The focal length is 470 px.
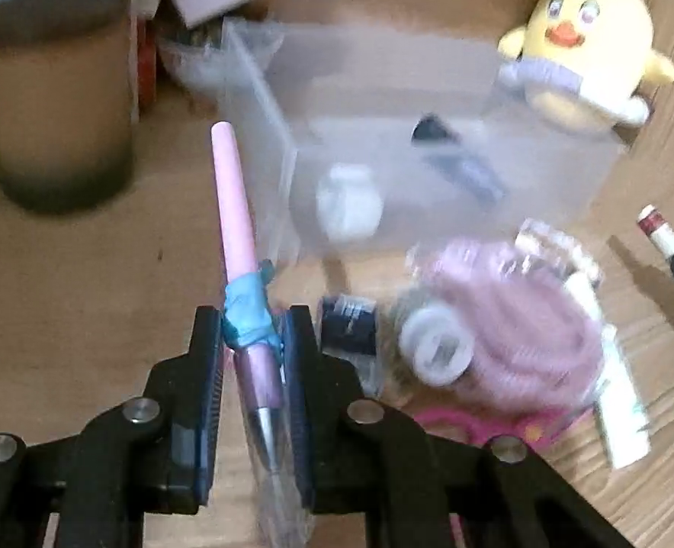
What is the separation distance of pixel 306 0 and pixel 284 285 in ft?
0.98

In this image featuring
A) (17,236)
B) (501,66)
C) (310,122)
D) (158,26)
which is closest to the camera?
(17,236)

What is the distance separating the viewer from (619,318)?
0.28 metres

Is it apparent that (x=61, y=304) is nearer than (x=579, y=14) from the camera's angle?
Yes

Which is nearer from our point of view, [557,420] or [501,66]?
[557,420]

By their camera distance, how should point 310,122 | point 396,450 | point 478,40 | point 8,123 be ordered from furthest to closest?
point 478,40, point 310,122, point 8,123, point 396,450

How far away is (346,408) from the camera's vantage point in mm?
83

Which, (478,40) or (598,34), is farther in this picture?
(478,40)

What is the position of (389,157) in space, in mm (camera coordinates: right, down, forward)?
(25, -52, 210)

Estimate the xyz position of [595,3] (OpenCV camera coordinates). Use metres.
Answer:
(0.274, -0.250, 0.360)

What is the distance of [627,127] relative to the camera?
474 millimetres

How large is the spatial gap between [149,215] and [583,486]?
0.28 meters

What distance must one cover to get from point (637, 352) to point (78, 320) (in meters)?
0.32

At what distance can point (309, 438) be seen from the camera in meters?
0.08

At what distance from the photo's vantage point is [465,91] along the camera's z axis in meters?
0.39

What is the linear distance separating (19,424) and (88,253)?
10.3cm

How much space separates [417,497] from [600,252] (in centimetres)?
32.5

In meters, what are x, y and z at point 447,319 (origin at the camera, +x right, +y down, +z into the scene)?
(0.046, 0.019, 0.191)

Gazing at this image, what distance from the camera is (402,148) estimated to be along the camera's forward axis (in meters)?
0.21

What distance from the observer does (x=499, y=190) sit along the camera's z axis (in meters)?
0.26

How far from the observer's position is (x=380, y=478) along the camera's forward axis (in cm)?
6.8

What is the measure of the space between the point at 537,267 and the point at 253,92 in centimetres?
18.4

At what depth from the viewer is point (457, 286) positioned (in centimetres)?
21.6
